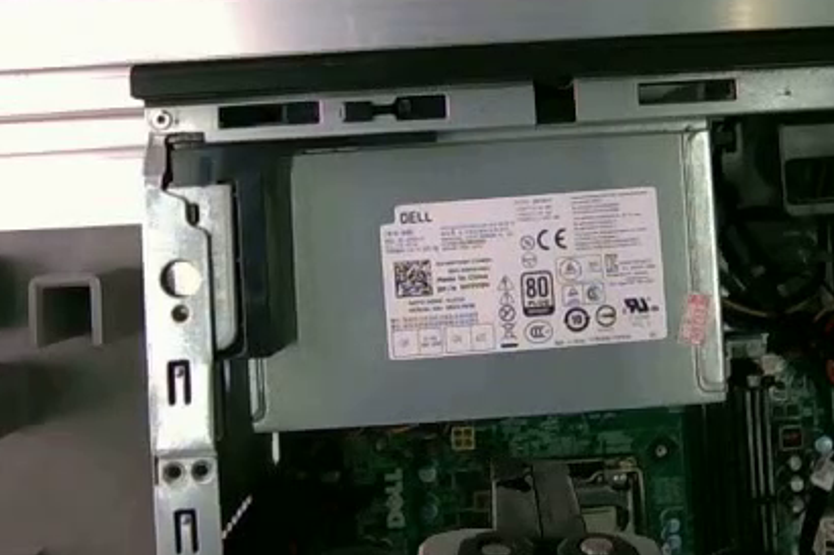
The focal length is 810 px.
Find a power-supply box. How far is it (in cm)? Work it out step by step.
Position in the image: (485, 289)
Edge pixels: (295, 290), (714, 263)
Size in pixels = sqrt((714 - 295)^2 + (290 - 263)^2) = 420 px
Physical size: about 11.6 cm
Distance from the camera = focal length * physical size / size in pixels = 810 * 11.6 / 420 = 22.4 cm
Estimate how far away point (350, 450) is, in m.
0.356
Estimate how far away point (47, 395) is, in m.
0.367
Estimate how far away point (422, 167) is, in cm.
22.2
